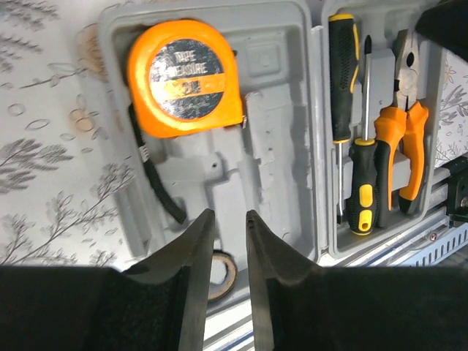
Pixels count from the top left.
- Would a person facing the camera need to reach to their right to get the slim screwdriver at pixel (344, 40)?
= no
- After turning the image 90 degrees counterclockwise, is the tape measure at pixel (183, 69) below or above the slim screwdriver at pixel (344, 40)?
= below
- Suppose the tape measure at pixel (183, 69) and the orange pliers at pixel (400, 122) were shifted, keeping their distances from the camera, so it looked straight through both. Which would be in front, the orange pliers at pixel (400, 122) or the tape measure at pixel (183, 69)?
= the tape measure
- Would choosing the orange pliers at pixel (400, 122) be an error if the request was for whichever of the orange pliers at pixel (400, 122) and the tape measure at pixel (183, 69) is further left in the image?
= yes
